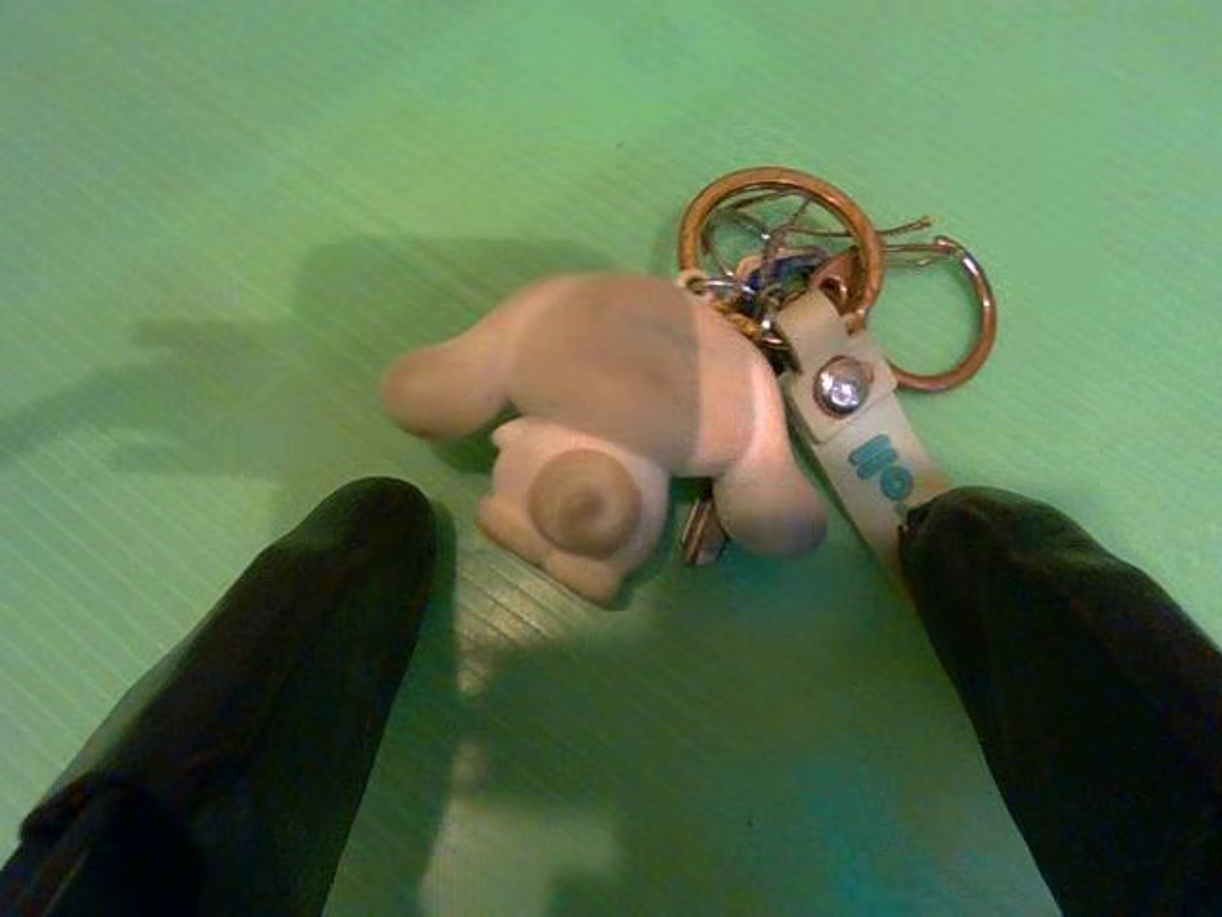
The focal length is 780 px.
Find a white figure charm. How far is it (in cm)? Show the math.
Location: (634, 386)
Opposite edges: (494, 485), (774, 377)
Span in pixels = sqrt((774 - 494)^2 + (485 - 377)^2) = 300 px
Actual span: about 3.7 cm
Distance = focal length * actual span / span in pixels = 780 * 3.7 / 300 = 9.6 cm
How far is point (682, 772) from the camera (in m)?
0.099
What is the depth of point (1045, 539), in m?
0.079
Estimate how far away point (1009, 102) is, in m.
0.131
